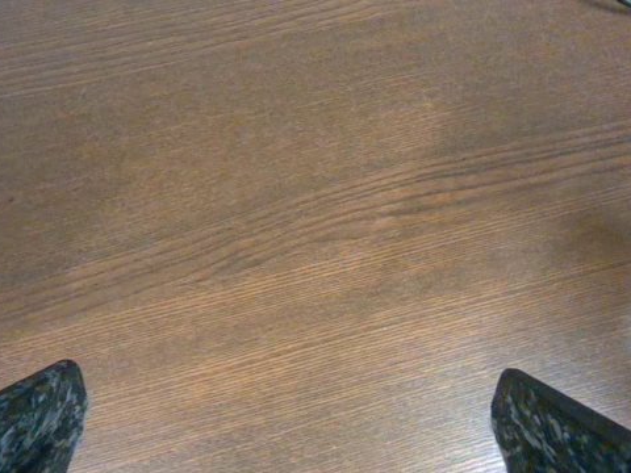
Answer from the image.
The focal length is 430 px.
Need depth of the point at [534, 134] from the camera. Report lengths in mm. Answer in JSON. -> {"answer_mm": 327}
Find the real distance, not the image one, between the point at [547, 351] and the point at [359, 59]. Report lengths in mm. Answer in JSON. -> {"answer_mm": 251}
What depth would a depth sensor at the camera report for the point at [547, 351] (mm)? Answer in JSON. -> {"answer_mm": 294}
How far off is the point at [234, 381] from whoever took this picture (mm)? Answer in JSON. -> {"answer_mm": 279}
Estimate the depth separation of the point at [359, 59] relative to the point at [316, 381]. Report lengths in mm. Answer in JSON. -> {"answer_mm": 51}
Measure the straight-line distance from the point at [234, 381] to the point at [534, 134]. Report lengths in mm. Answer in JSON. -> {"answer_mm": 282}
